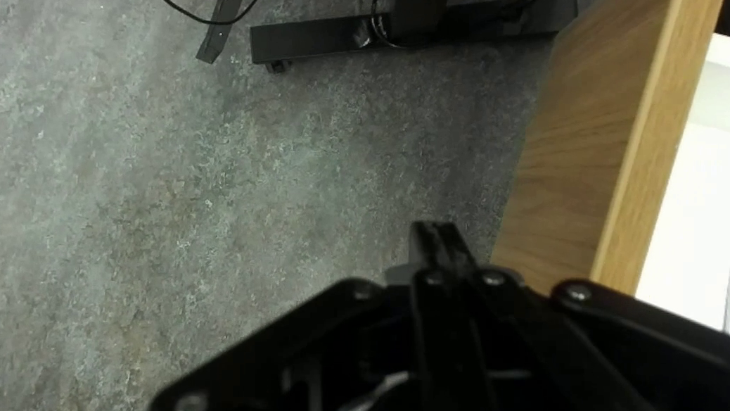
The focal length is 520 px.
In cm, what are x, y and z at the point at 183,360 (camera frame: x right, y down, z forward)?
(-38.4, 32.7, 107.7)

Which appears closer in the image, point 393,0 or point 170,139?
point 393,0

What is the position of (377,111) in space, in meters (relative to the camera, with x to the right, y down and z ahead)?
(0.024, -0.195, 1.062)

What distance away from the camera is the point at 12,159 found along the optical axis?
42.45 inches

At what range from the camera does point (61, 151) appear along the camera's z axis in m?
1.08

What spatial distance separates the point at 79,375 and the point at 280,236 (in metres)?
0.53

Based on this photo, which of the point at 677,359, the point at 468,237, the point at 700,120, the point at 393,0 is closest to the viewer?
the point at 677,359

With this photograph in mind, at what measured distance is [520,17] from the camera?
3.280 ft

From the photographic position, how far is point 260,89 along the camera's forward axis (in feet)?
3.50

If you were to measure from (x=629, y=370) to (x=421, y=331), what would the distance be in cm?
4.7

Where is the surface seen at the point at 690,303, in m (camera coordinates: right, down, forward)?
(0.199, 0.060, 0.330)

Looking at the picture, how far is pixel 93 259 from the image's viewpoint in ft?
3.53

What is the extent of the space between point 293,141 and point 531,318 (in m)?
0.99

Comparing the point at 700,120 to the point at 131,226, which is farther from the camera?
the point at 131,226

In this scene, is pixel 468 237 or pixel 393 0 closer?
pixel 393 0

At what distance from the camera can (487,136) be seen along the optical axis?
1058 millimetres

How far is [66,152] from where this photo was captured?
42.38 inches

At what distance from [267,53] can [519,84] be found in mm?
507

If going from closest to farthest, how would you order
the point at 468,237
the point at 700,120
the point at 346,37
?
1. the point at 700,120
2. the point at 346,37
3. the point at 468,237

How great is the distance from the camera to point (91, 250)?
42.41 inches

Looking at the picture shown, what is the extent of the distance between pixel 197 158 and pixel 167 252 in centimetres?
20.9

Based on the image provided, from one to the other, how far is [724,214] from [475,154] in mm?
742

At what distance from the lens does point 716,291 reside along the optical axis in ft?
1.08
